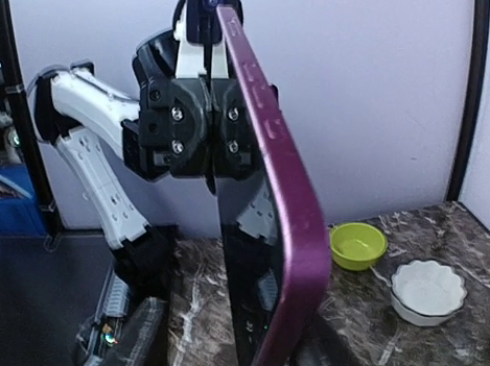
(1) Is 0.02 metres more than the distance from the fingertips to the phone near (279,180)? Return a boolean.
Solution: False
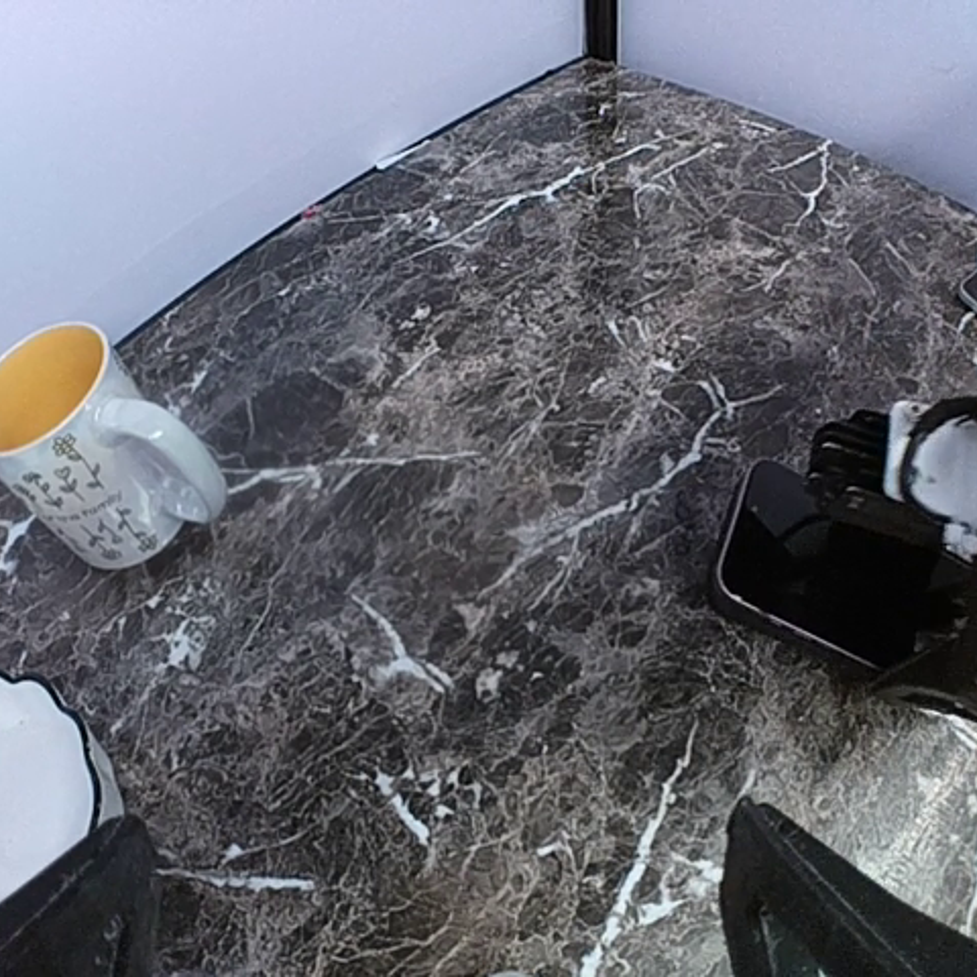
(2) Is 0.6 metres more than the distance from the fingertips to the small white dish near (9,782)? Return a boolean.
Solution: True
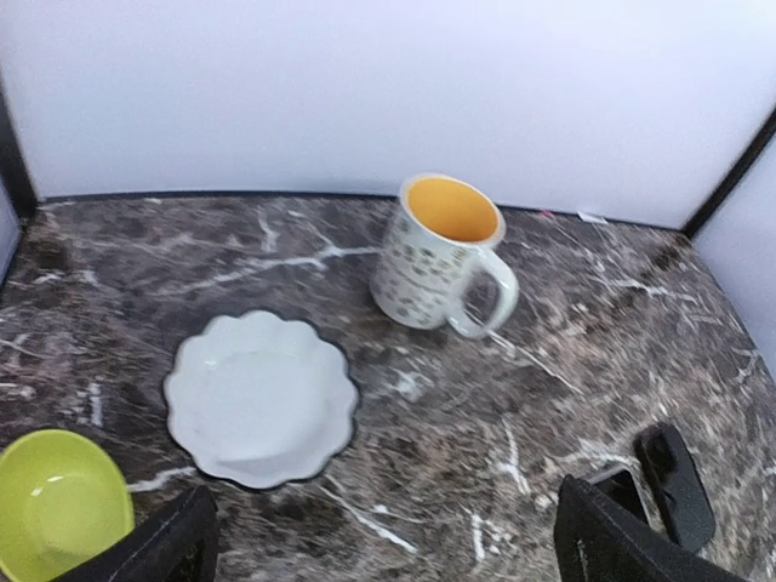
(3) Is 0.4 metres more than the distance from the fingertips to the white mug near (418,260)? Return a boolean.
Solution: True
